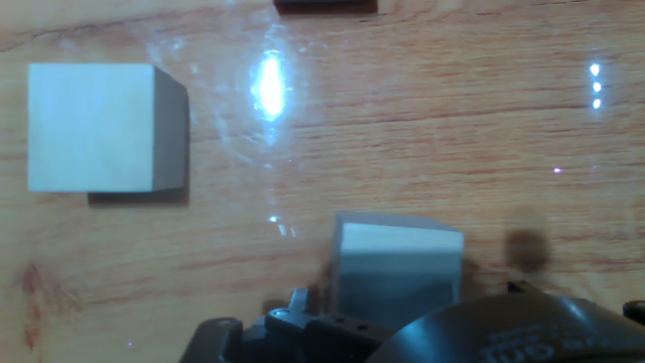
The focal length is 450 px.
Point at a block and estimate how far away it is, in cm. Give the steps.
Pixel: (108, 109)
Opposite edges: (28, 128), (187, 128)
Apparent size = 187 - 28 = 159 px
True size ≈ 8.0 cm
Distance = focal length * true size / apparent size = 450 * 8.0 / 159 = 22.6 cm
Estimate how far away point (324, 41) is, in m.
0.278
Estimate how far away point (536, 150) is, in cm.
28.8
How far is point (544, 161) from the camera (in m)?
0.289
